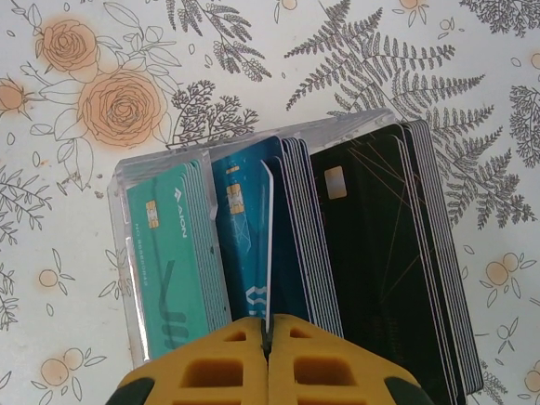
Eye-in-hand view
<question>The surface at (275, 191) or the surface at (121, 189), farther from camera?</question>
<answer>the surface at (121, 189)</answer>
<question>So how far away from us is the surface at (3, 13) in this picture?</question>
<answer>approximately 17.9 cm</answer>
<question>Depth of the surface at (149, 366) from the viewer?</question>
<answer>approximately 6.7 cm</answer>
